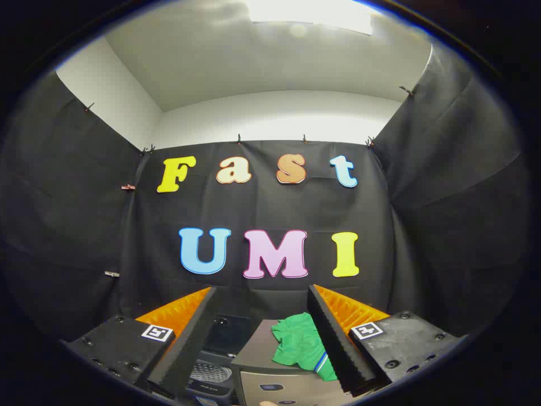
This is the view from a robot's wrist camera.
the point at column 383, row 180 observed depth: 1.14 metres.
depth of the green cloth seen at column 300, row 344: 0.34 metres.
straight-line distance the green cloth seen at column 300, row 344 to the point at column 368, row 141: 1.62 metres.
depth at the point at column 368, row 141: 1.34 metres.
